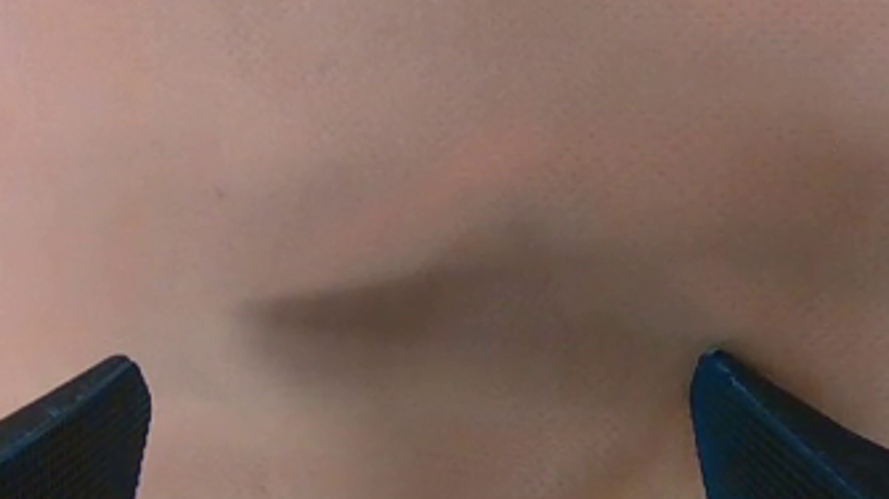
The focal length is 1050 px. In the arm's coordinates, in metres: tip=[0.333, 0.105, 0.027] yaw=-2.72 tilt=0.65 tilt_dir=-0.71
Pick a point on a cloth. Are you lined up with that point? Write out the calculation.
Cloth: pixel (410, 22)
Spot straight below the gripper: (442, 345)
Gap right in the image: about -0.003 m
Gap up in the image: about 0.050 m
Image right, in the arm's axes = (cos(yaw), sin(yaw)) = (cos(-2.72), sin(-2.72)) = (-0.912, -0.409)
Image up, in the arm's axes = (-sin(yaw), cos(yaw)) = (0.409, -0.912)
Move = gap right * image right + gap up * image up = -0.003 * (-0.912, -0.409) + 0.050 * (0.409, -0.912) = (0.023, -0.044) m
New position = tip + move = (0.333, 0.105) + (0.023, -0.044) = (0.356, 0.061) m
Length of the move = sqrt(0.023^2 + (-0.044)^2) = 0.050 m
Lined up (within 0.02 m)? 0.050 >= 0.02, so no
